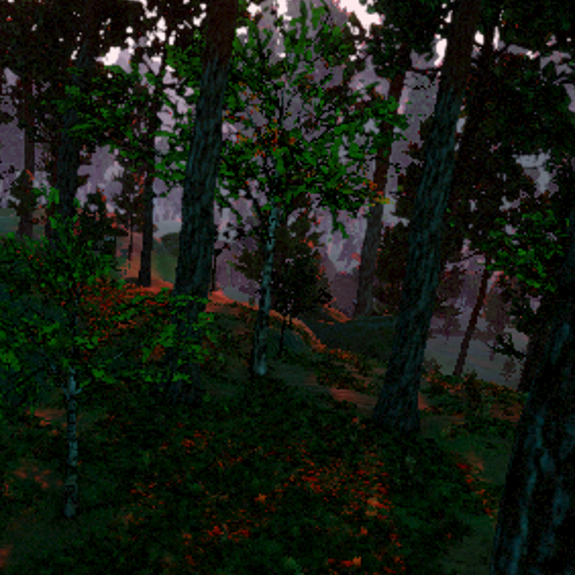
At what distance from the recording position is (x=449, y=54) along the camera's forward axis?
18392 millimetres

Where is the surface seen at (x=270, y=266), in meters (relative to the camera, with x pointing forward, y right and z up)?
(23.04, -0.64, 0.60)

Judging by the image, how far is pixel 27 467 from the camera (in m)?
12.7

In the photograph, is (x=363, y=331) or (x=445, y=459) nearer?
(x=445, y=459)

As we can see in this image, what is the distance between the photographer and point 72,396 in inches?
432

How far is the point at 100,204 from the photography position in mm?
40379

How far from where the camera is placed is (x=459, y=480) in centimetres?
1531

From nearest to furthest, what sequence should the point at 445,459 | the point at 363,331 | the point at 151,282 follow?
the point at 445,459 → the point at 151,282 → the point at 363,331

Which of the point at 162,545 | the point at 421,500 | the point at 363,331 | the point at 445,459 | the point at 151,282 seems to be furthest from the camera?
the point at 363,331

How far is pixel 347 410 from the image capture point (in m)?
20.0

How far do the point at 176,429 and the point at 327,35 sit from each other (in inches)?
489

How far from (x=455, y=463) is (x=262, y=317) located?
932cm

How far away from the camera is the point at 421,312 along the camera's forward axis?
1842cm

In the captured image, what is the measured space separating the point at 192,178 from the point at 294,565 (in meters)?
10.8

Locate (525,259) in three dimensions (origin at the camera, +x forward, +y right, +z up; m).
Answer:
(20.71, 7.14, 0.66)

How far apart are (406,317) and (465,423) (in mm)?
3599

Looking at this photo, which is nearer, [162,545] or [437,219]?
[162,545]

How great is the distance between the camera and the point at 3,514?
10529 mm

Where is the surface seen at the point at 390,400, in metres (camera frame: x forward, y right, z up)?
(18.72, 2.95, -3.34)

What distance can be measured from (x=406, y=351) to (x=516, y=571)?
16014mm

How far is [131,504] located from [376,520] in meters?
4.79

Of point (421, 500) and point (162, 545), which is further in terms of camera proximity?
point (421, 500)

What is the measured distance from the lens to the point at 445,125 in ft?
60.0
